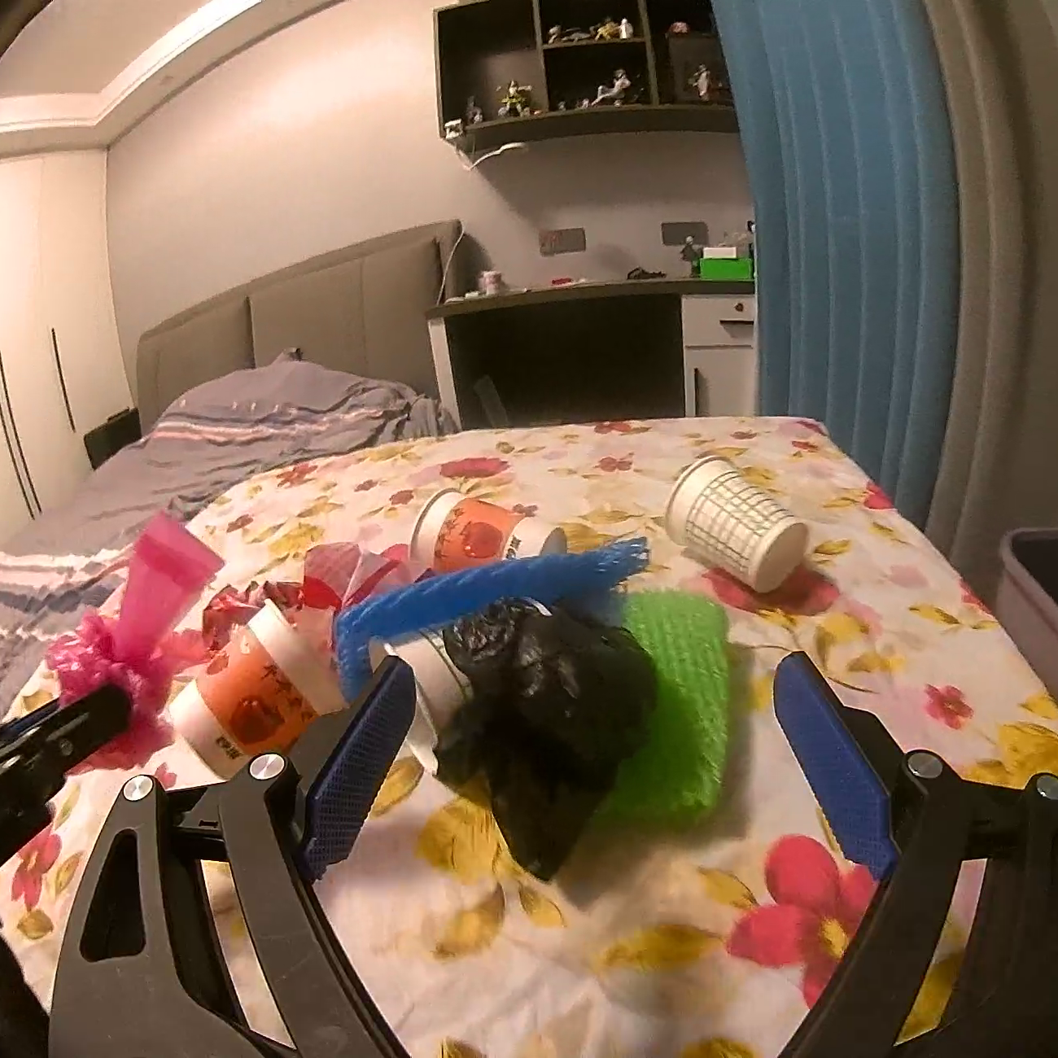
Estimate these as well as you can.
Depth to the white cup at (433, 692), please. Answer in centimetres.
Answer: I'd say 17.9 centimetres.
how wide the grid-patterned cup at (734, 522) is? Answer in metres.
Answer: roughly 0.057 metres
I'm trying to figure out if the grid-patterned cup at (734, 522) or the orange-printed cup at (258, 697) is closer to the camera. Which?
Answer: That would be the orange-printed cup.
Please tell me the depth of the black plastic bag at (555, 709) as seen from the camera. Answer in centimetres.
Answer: Somewhere near 15.3 centimetres.
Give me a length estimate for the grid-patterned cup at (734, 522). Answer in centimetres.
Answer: Approximately 9.5 centimetres.
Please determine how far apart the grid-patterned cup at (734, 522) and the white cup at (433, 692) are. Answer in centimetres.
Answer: Looks like 20.0 centimetres.
